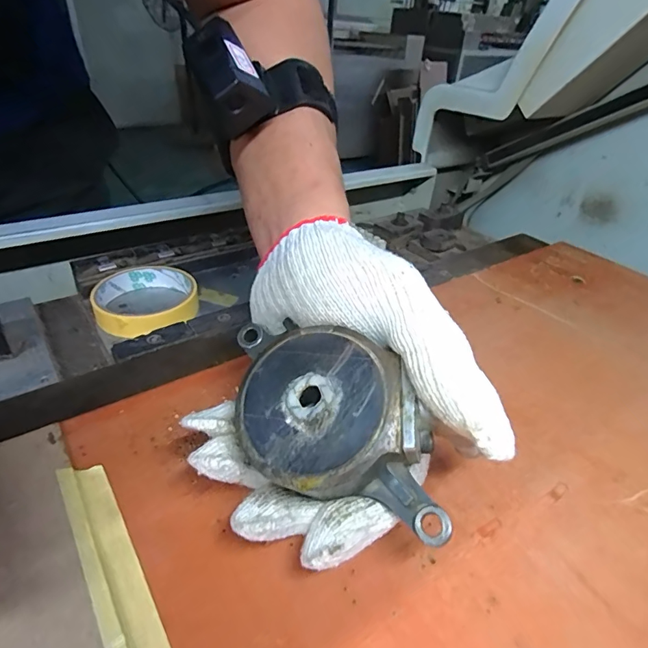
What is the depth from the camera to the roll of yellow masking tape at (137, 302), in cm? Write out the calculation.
Edge pixels: (93, 315), (197, 284)
True span parallel to the image plane ≈ 9.4 cm
Span in the image = √((197 − 93)² + (315 − 284)²) = 109 px
Focal length ≈ 450 px
Distance from the camera = focal length × true span ÷ span in the image = 450 × 9.4 ÷ 109 = 38.8 cm
